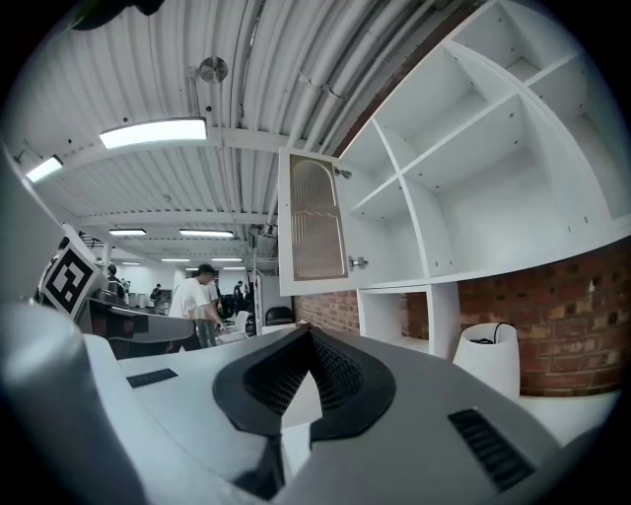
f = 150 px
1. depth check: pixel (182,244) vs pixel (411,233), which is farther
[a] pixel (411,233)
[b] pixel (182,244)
b
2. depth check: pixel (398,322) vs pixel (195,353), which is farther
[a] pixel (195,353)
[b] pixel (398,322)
b
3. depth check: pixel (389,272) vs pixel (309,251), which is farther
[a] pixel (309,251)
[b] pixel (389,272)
b
